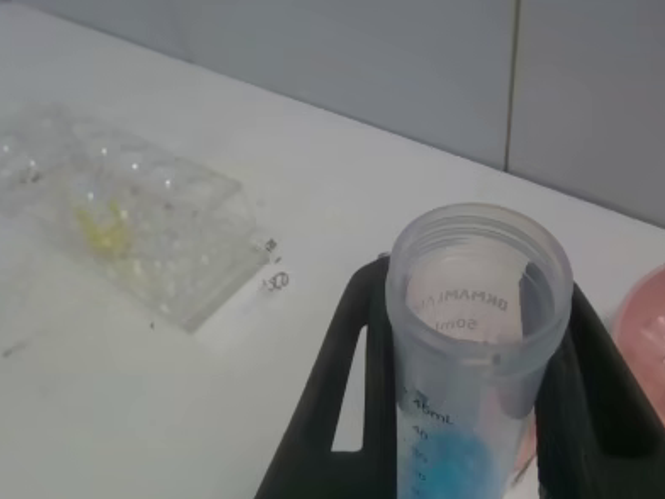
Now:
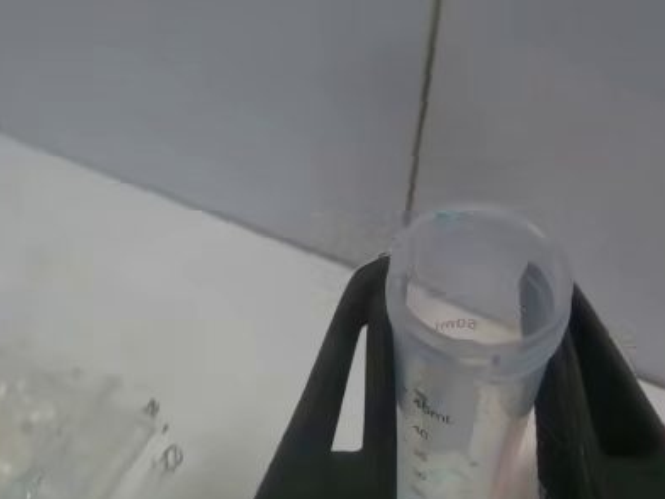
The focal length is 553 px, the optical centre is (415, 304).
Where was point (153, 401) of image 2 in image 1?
[272, 240]
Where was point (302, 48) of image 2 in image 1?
out of view
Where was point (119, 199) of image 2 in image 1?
[272, 106]
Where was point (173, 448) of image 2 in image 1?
[282, 274]
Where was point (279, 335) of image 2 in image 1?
[386, 202]
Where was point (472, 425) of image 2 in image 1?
moved
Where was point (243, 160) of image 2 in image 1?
[371, 48]
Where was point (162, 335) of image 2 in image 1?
[287, 197]
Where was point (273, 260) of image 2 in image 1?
[391, 150]
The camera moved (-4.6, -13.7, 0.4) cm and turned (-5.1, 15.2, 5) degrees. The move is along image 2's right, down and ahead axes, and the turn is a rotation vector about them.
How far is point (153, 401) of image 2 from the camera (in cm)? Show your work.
Match in image 1: (272, 240)
Lens distortion: small
With the camera's turn undone = (272, 240) rotated by (5.1, -15.2, -5) degrees = (88, 200)
Shift in y = 200 - 401 = -201 px
Pixels from centre = 200 - 304 = -104 px
Depth = (focal length · move down - pixels from centre · move ahead) / shift = (553 · (-13.7) - (-104) · 0.4) / (-201) = (-7576.1 - (-41.6)) / (-201) = -7534.5 / (-201) = 37.5 cm
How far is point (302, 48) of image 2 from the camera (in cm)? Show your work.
Match in image 1: out of view, so can't triangulate
Depth by eye ≈ 31.1 cm
